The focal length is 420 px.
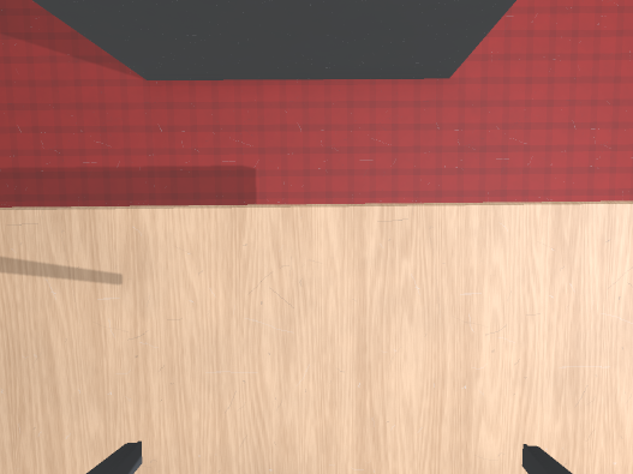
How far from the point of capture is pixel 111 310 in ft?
0.99

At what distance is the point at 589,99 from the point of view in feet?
2.97

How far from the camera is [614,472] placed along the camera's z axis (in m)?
0.29

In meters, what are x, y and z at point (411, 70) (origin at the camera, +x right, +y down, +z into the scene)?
(0.196, -0.343, 0.863)

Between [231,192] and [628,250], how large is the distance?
31.19 inches

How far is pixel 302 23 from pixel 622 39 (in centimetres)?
74.0

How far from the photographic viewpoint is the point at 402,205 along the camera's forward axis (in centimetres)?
28.8

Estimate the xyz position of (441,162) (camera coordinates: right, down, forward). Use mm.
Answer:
(280, -166, 927)

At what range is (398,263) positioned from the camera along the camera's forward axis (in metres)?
0.29

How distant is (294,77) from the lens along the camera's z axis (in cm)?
91.5

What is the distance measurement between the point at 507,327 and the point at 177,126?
0.85m

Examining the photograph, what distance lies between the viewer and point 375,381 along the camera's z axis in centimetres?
29.6

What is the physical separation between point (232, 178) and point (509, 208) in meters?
0.75

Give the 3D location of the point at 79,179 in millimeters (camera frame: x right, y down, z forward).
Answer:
(-522, -126, 965)

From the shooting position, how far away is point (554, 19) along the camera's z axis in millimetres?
898

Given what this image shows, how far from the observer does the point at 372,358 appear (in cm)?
29.5
